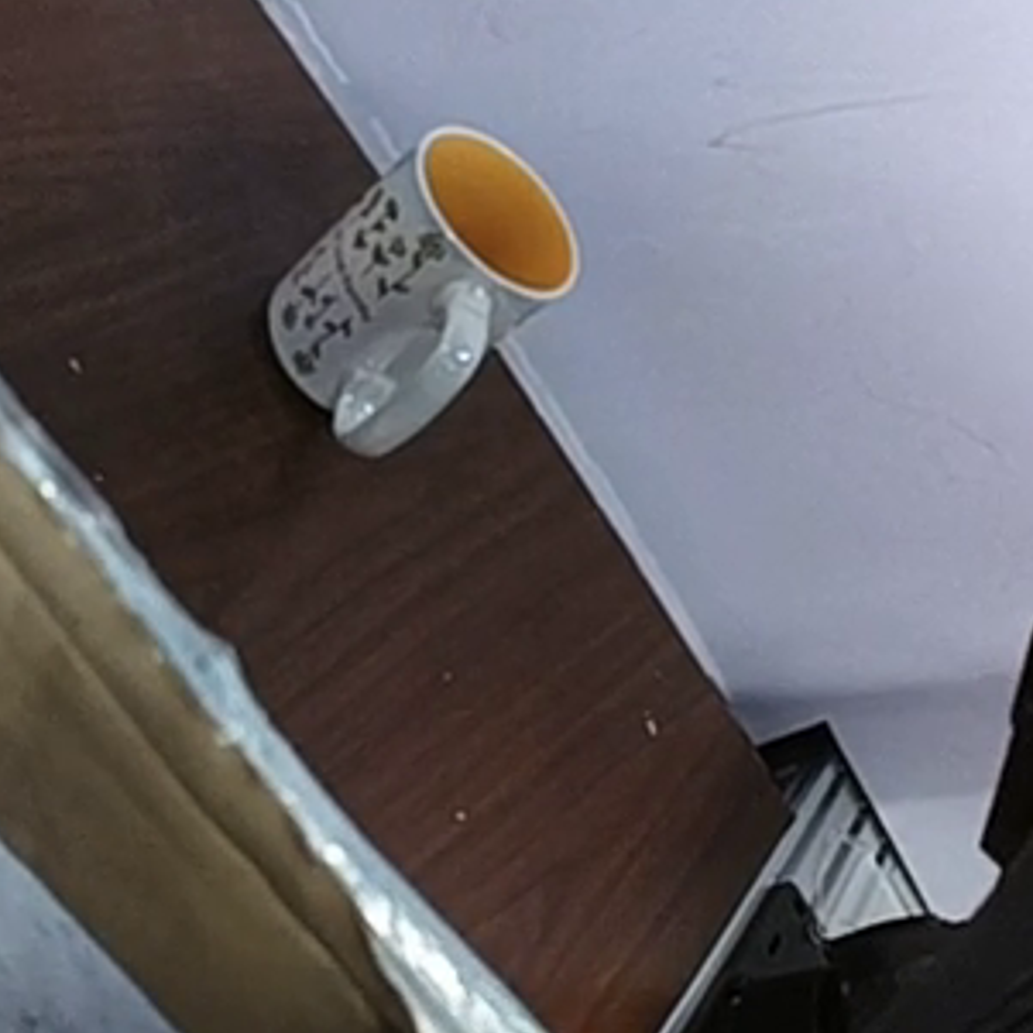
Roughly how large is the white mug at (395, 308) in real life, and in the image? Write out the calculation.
Physical size ≈ 13.9 cm
Edge pixels: (306, 394), (535, 176)
Size in pixels = sqrt((535 - 306)^2 + (394 - 176)^2) = 316 px
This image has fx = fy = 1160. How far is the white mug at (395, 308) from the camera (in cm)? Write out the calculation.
Depth = focal length * physical size / size in pixels = 1160 * 13.9 / 316 = 51.0 cm
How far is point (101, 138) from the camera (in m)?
0.481
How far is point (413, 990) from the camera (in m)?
0.087
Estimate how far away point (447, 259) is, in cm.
43.0
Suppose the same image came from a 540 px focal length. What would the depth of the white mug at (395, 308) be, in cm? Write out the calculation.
Depth = focal length * physical size / size in pixels = 540 * 13.9 / 316 = 23.8 cm
